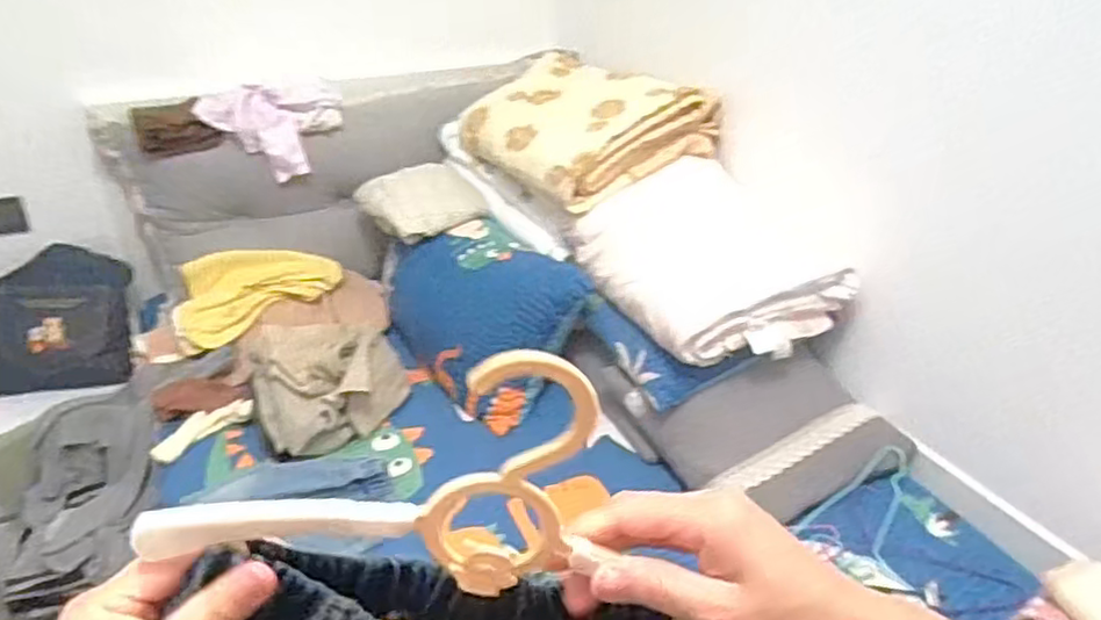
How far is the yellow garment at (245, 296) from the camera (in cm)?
168.4
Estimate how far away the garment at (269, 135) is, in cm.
167.4
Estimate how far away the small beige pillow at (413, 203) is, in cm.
168.9
